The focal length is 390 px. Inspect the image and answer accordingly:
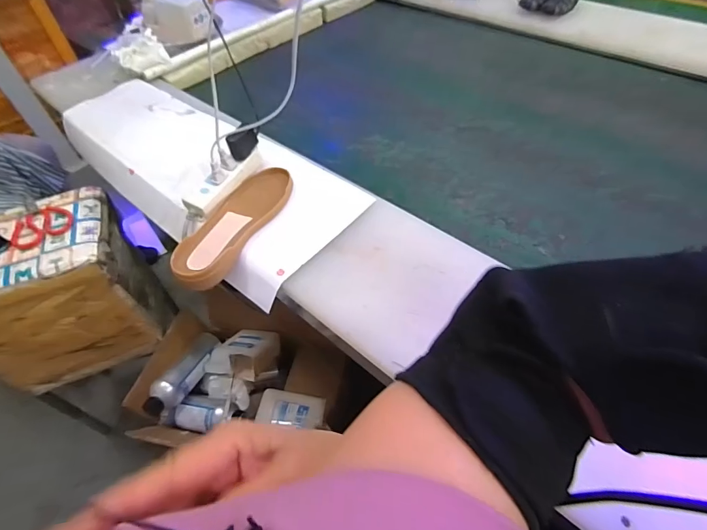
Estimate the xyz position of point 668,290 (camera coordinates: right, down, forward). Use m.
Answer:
(0.111, 0.009, 0.137)

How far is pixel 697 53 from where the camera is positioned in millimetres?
959

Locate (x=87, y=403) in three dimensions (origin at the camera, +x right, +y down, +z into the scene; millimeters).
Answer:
(-893, 465, 1297)

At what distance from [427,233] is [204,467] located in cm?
49.1

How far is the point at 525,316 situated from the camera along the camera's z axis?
0.153m

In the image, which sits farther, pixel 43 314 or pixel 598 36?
pixel 598 36

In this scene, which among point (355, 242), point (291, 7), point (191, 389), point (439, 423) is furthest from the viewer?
point (291, 7)

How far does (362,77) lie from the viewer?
120.9 centimetres

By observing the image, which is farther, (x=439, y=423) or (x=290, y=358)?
(x=290, y=358)

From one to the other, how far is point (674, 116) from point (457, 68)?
23.32 inches

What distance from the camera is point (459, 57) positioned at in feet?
4.074

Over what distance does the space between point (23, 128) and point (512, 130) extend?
240.2 centimetres

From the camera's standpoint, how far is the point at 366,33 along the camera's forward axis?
4.336 ft

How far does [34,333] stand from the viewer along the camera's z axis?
0.843 m

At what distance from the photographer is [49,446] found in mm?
1432

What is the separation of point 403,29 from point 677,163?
967 mm

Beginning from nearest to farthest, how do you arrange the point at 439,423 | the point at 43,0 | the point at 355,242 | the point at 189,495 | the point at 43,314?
the point at 439,423 → the point at 189,495 → the point at 355,242 → the point at 43,314 → the point at 43,0

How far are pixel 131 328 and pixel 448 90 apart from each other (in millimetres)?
1096

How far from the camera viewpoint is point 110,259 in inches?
32.01

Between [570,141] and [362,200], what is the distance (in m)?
0.530

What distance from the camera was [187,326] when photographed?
1.065 m

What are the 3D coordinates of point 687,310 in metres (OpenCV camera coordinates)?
(0.112, 0.015, 0.129)

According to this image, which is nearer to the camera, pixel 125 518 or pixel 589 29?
pixel 125 518
